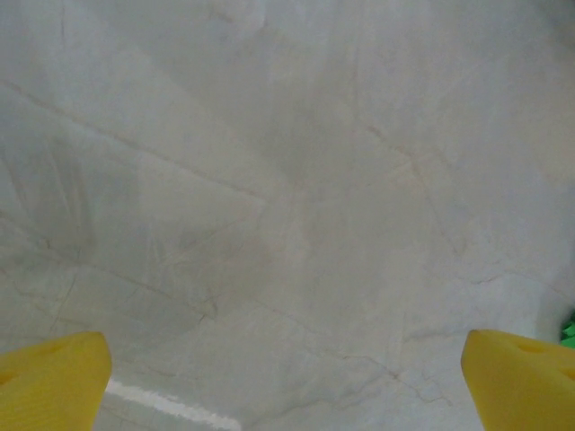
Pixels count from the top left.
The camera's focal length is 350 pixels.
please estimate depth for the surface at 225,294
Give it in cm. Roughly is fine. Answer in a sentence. That's 12 centimeters.
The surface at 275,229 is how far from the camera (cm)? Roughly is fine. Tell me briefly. Close to 13 centimeters.
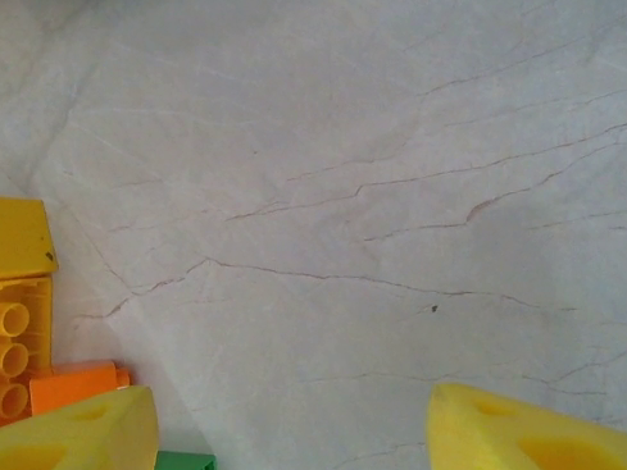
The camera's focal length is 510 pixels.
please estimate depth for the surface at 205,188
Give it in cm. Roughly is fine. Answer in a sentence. That's 18 centimeters.
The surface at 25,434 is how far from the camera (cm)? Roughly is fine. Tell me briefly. Close to 7 centimeters.
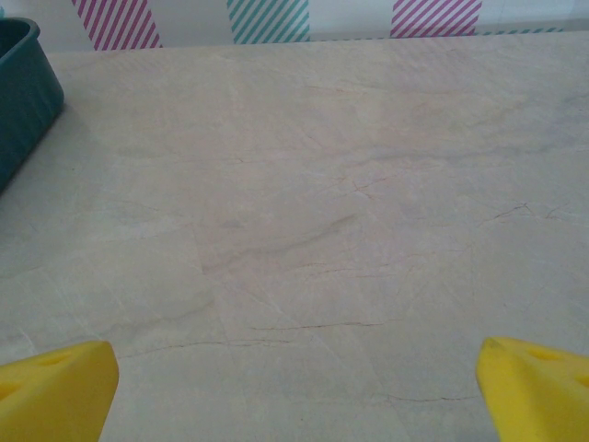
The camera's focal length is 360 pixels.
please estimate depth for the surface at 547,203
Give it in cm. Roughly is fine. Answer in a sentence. That's 21 centimeters.
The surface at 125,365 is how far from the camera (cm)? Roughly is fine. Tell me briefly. Close to 17 centimeters.
